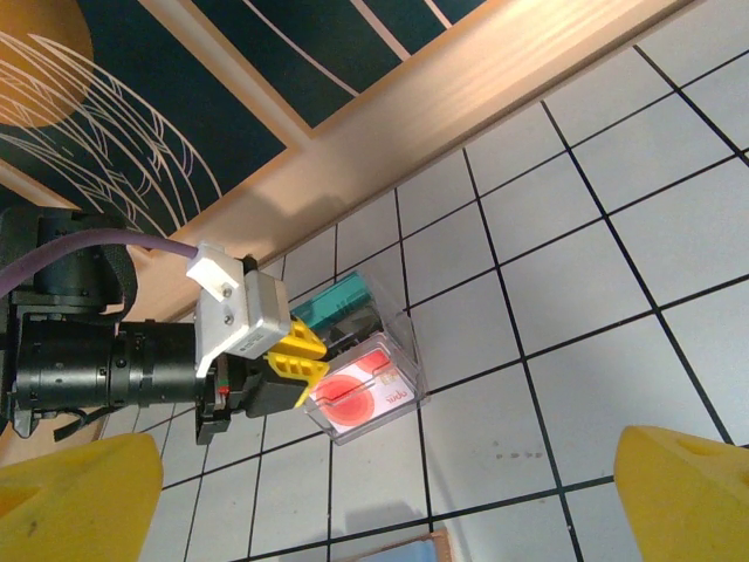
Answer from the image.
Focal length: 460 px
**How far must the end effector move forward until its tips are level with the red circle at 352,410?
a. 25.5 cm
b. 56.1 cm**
a. 25.5 cm

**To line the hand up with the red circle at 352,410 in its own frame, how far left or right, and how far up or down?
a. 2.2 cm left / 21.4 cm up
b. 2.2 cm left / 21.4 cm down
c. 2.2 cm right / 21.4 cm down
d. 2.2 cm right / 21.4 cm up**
b. 2.2 cm left / 21.4 cm down

